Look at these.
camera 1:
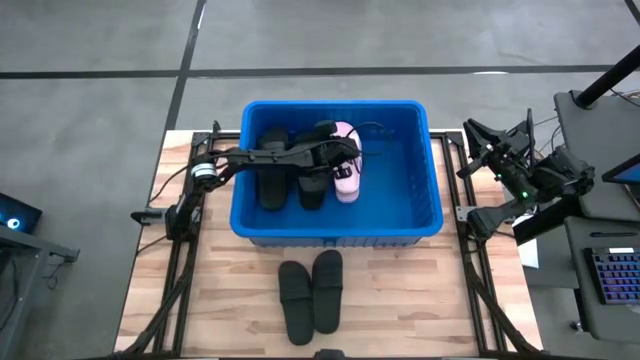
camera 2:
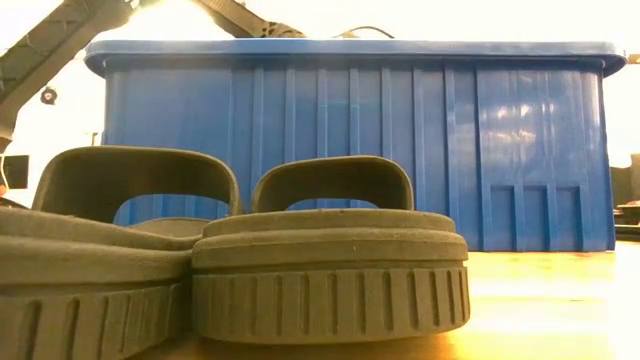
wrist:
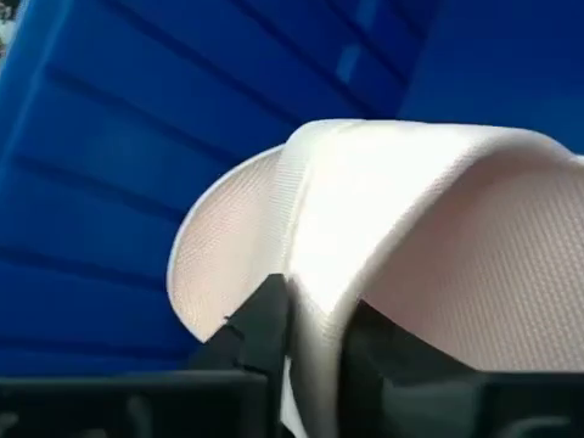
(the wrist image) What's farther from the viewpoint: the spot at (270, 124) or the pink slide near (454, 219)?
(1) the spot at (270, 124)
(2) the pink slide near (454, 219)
1
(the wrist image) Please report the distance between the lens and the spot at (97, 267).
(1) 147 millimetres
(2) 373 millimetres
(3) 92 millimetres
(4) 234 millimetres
1
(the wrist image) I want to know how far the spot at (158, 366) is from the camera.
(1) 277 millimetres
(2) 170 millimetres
2
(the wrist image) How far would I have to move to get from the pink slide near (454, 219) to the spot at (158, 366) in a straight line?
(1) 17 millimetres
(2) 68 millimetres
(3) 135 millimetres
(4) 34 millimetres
3
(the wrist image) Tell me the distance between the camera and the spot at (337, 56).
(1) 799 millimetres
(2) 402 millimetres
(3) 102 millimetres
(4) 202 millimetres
4
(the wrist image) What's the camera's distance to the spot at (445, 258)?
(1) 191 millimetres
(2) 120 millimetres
2
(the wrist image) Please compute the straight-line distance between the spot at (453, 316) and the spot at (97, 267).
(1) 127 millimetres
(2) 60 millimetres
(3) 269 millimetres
1
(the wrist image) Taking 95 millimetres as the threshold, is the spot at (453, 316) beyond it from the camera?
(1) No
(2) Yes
2
